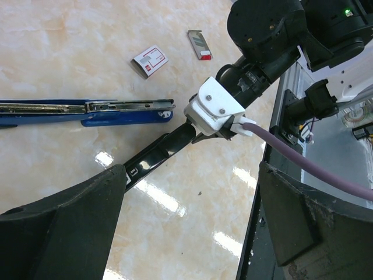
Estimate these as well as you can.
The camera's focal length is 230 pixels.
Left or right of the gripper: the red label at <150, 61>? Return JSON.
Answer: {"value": "left"}
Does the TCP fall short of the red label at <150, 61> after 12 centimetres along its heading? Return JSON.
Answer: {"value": true}
